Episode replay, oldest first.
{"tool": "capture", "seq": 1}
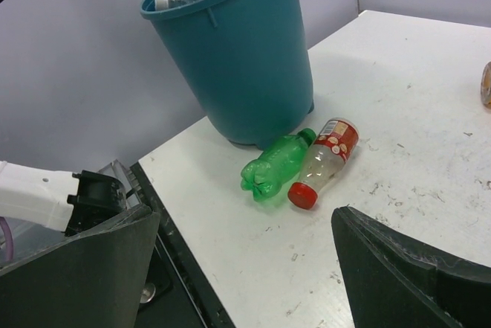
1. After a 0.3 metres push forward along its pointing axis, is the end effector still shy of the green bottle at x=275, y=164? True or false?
false
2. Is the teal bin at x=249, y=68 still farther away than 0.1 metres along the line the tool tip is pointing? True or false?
true
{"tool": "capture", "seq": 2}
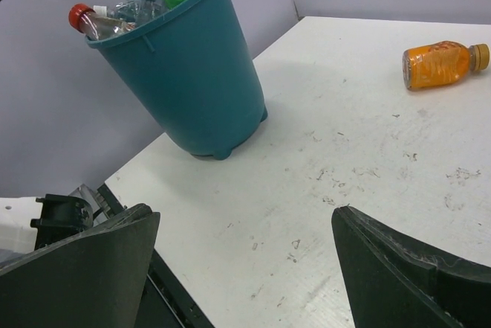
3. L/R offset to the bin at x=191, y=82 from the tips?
left: 0.086 metres
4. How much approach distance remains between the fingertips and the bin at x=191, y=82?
0.335 metres
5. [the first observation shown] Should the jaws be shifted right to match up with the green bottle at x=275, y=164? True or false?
true
